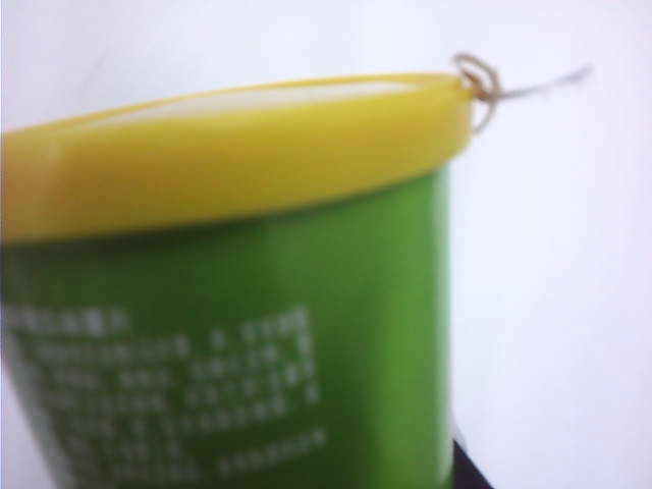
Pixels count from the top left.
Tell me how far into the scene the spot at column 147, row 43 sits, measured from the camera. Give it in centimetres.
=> 13.1 centimetres
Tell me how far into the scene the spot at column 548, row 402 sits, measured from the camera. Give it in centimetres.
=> 17.6 centimetres
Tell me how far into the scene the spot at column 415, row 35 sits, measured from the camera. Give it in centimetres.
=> 14.7 centimetres
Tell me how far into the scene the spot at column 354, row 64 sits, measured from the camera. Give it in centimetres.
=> 14.5 centimetres
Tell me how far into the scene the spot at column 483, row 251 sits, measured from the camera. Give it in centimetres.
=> 16.3 centimetres
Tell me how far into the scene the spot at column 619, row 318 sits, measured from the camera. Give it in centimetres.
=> 17.8 centimetres
